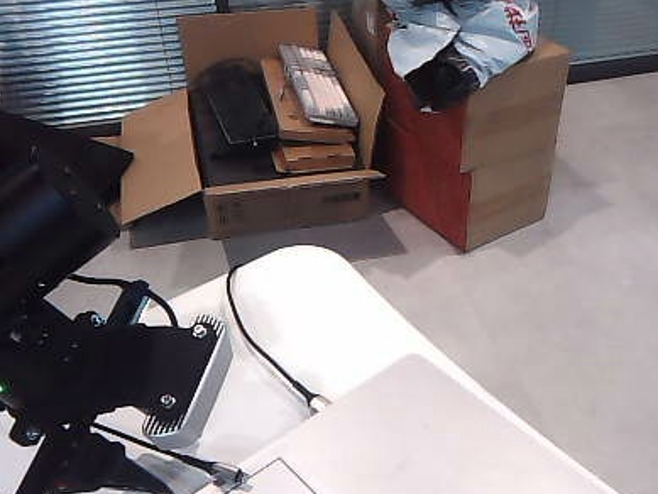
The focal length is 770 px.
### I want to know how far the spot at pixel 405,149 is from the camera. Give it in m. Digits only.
1.92

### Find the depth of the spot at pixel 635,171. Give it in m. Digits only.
2.15

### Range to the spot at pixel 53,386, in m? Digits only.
0.44

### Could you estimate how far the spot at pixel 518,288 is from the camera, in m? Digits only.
1.74

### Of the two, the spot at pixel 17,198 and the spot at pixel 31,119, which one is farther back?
spot at pixel 31,119

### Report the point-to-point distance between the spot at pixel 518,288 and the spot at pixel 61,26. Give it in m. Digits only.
1.40

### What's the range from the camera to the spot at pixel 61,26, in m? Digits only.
2.18

